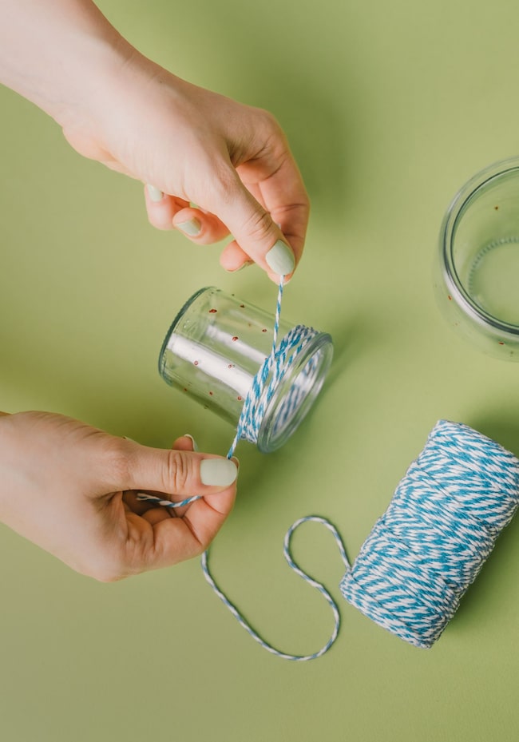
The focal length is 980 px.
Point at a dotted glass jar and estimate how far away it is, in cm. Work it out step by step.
Pixel: (235, 359)
Opposite edges: (173, 323), (312, 403)
Size in pixels = √((312 − 173)² + (403 − 323)²) = 160 px
Actual size ≈ 8.2 cm
Distance = focal length × actual size / size in pixels = 980 × 8.2 / 160 = 50.2 cm
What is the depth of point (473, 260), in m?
0.511
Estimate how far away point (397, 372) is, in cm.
50.9
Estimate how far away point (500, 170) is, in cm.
47.7
